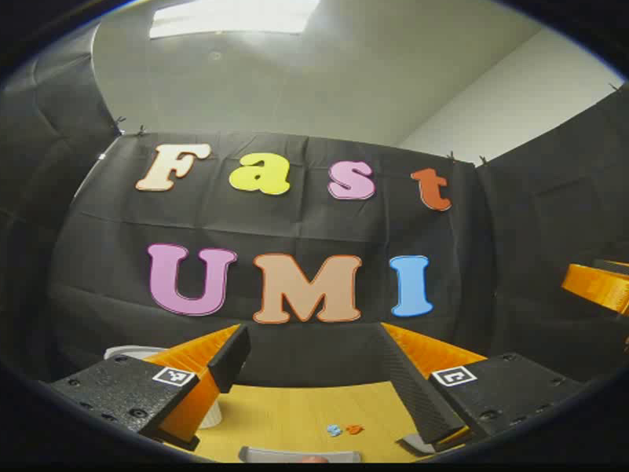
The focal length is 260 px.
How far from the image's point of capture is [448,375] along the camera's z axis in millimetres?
66

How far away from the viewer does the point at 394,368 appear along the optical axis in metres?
0.100

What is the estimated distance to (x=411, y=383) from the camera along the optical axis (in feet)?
0.251

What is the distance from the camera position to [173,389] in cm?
5.7

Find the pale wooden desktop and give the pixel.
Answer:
(299, 412)

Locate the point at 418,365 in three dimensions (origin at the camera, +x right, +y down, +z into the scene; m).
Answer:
(0.044, 0.063, 0.086)

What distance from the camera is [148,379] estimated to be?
0.058 m

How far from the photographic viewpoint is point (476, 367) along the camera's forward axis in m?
0.065

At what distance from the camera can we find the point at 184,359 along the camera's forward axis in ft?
0.285

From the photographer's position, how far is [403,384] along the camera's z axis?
0.087m

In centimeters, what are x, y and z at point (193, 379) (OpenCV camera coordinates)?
(-4.3, 6.0, 6.8)
